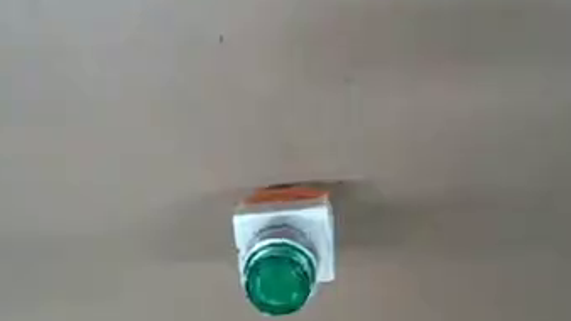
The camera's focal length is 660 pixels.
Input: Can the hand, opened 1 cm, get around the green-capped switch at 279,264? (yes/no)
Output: no
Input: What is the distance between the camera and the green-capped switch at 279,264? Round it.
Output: 22 cm or so.
